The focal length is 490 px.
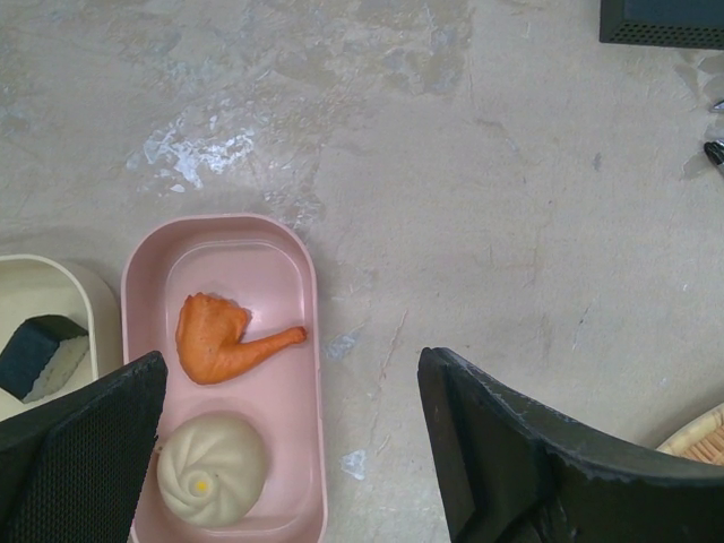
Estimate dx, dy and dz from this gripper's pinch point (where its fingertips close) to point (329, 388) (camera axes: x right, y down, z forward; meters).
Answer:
(-0.001, 0.044, 0.140)

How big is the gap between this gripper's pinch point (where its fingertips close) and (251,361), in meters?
0.129

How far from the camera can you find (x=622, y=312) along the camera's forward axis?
30.1 cm

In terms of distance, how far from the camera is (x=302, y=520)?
0.900 ft

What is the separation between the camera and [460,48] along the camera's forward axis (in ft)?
1.003

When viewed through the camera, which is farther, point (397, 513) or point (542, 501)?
point (397, 513)

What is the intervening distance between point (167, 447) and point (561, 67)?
0.321m

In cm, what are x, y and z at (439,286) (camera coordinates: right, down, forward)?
(4.6, 0.9, 29.5)

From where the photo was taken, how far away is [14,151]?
0.285 m

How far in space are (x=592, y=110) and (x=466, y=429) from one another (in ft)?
0.851

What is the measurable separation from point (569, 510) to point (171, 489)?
226 millimetres

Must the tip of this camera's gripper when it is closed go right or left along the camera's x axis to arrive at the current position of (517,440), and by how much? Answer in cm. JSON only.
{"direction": "right", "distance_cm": 4.7}

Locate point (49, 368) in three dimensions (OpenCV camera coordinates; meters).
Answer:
(-0.163, 0.050, 0.240)

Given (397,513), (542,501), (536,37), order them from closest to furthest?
(542,501) < (397,513) < (536,37)

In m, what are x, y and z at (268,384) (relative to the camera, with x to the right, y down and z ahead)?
(-0.055, 0.066, 0.282)

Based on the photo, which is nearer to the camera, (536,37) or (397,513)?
(397,513)

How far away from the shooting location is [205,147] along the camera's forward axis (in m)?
0.292

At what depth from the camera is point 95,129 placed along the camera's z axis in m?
0.289

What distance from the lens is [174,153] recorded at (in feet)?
0.954

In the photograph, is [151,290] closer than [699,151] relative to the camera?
Yes

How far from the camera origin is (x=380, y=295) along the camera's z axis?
0.293 m

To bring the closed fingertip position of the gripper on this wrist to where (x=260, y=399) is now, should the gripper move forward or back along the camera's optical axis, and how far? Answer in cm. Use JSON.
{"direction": "forward", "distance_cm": 13.3}

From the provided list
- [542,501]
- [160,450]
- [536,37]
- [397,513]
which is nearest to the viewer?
[542,501]

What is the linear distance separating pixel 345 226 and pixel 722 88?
0.247 m

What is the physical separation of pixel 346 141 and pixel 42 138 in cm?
18.9

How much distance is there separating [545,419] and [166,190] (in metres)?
0.260

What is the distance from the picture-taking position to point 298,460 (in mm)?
279
